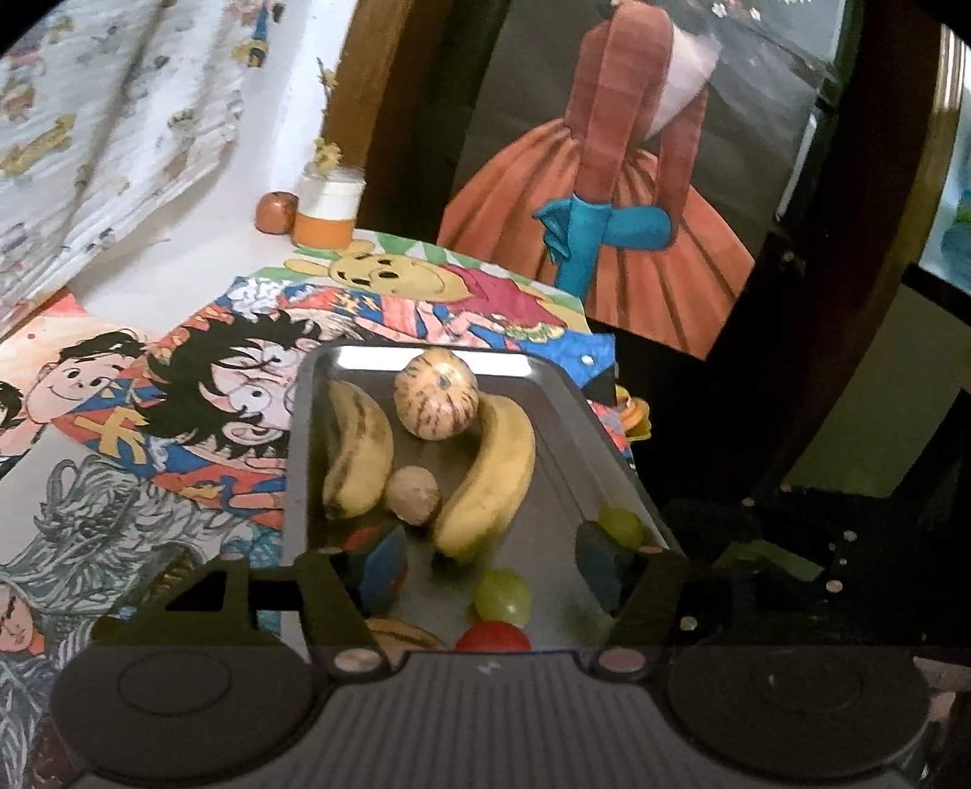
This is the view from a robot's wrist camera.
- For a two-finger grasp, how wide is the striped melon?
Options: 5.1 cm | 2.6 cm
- 5.1 cm
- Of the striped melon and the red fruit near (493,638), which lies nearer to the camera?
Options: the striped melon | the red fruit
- the red fruit
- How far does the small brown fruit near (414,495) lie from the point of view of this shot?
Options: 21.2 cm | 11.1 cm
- 21.2 cm
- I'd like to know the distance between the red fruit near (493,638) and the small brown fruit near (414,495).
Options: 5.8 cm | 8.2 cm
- 8.2 cm
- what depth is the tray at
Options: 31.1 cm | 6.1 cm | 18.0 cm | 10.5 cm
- 31.1 cm
